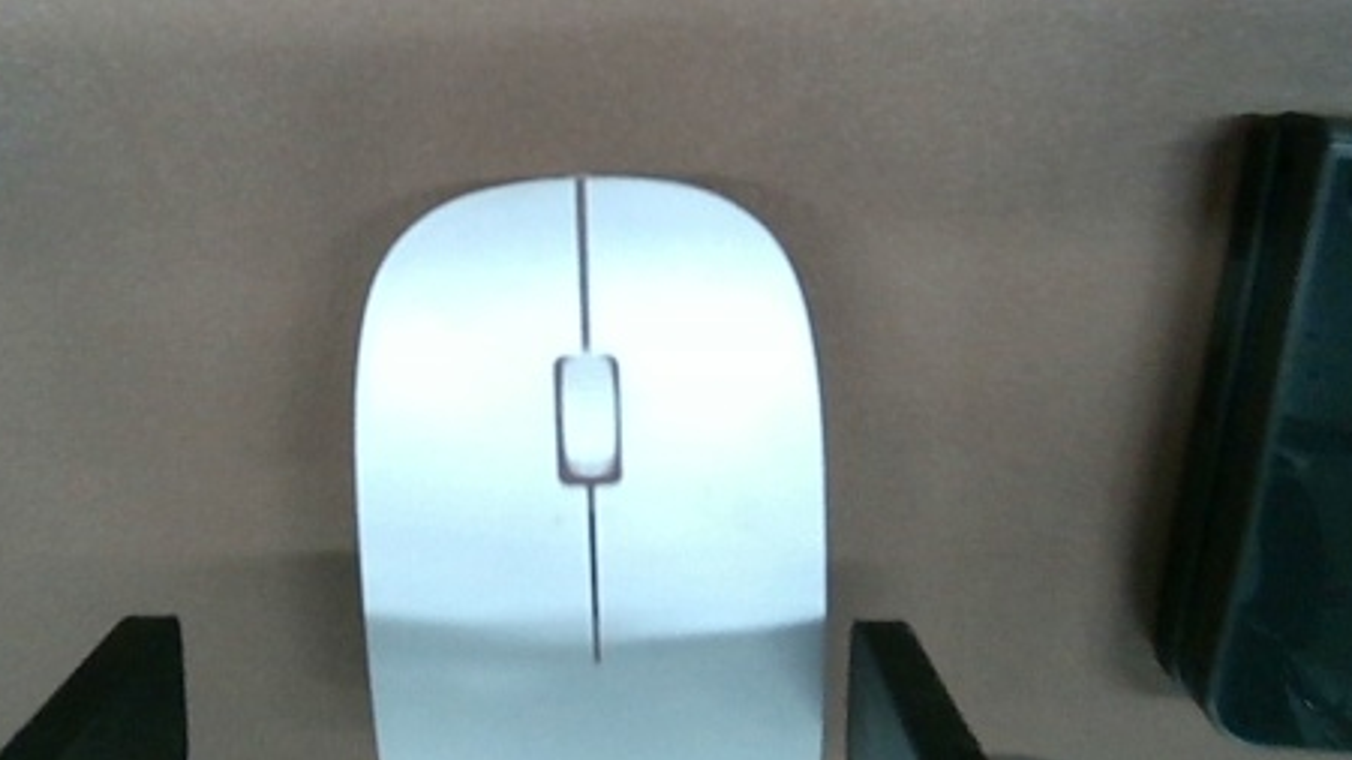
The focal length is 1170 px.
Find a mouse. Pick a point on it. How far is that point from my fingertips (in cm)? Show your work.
Where the fingertips would meet: pixel (516, 690), depth ≈ 16.4 cm
Mouse: pixel (590, 455), depth ≈ 13.4 cm
Forward = object depth - fingertip depth = 13.4 - 16.4 = -3.0 cm
Right of the fingertips ≈ 1.0 cm
Down from the fingertips ≈ -3.9 cm
Distance = √(forward² + right² + down²) = √((-3.0)² + 1.0² + (-3.9)²) = 5.0 cm
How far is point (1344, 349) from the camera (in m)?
0.142
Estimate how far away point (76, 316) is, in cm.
15.5
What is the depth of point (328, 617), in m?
0.165
